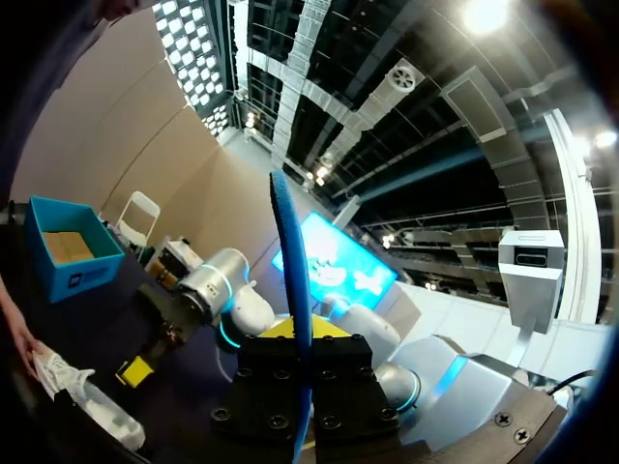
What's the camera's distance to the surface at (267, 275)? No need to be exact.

~2.2 m

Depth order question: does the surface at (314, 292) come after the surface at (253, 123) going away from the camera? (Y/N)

N

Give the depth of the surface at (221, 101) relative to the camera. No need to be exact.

~5.3 m

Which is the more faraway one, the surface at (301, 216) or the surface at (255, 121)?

the surface at (255, 121)

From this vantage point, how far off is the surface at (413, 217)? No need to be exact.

~5.6 m

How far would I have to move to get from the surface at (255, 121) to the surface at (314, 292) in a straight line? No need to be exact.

~6.7 m

